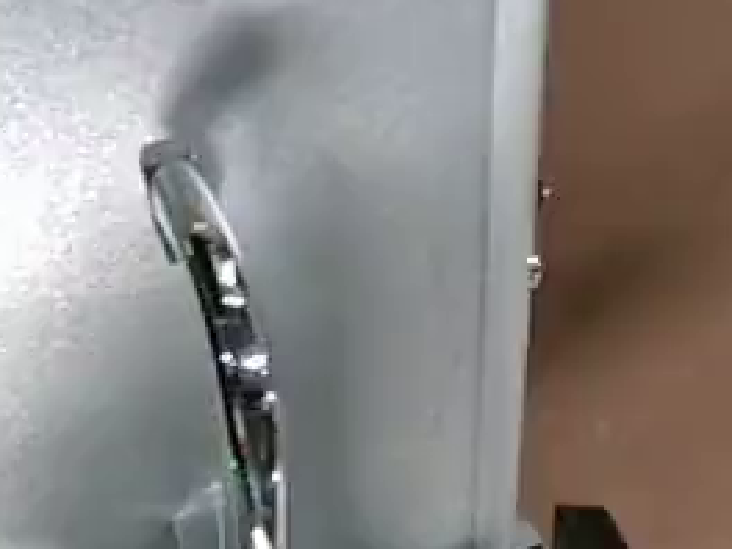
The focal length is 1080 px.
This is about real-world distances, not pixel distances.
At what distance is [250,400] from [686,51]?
0.276 metres

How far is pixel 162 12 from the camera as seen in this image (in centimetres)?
19.0

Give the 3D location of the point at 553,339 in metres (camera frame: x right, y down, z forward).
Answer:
(0.076, 0.026, 0.455)

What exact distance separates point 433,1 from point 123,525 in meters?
0.135

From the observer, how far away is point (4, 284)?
0.686 ft

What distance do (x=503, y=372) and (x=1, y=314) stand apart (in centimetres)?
11.1

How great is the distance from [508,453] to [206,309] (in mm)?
106

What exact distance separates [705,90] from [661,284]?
0.086 meters

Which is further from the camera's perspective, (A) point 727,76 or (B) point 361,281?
(A) point 727,76

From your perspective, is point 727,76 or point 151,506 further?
point 727,76

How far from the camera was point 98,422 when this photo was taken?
230 mm

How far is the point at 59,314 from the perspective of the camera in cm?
21.5

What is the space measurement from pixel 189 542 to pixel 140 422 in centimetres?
3.4

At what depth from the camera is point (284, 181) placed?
8.34 inches

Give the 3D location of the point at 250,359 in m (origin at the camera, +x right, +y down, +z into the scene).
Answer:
(-0.020, 0.014, 0.183)

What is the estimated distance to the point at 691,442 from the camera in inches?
19.81

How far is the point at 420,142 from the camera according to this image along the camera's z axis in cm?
21.4

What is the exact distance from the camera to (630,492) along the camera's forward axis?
0.511 m

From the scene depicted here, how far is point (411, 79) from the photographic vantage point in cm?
20.7

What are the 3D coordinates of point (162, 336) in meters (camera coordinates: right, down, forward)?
(-0.042, 0.013, 0.223)
